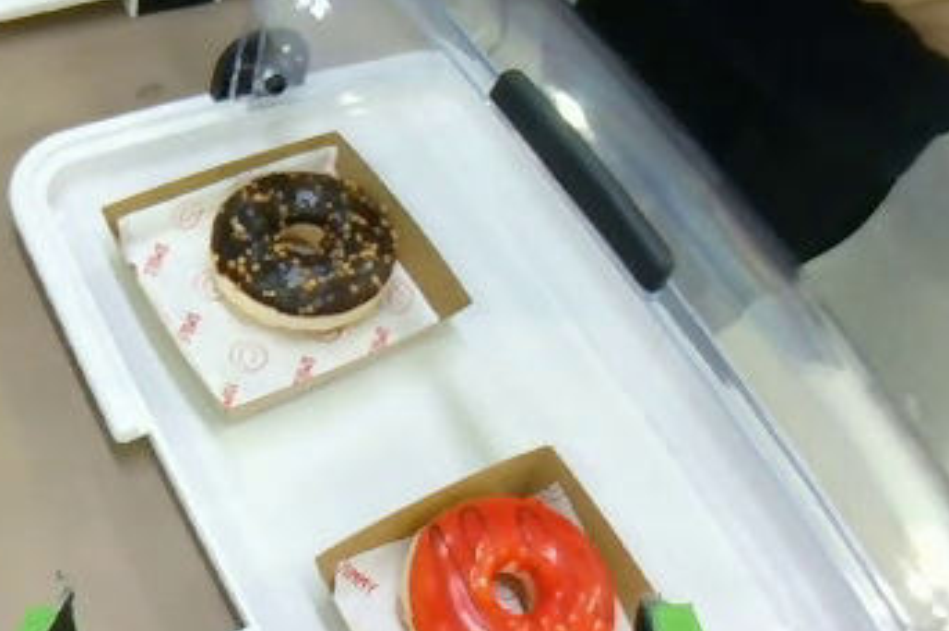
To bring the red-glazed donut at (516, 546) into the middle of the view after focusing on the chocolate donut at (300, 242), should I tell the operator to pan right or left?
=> right
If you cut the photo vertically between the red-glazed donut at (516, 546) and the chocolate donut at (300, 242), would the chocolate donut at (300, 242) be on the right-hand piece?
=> no
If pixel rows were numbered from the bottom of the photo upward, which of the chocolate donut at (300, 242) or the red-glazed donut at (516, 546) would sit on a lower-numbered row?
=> the red-glazed donut
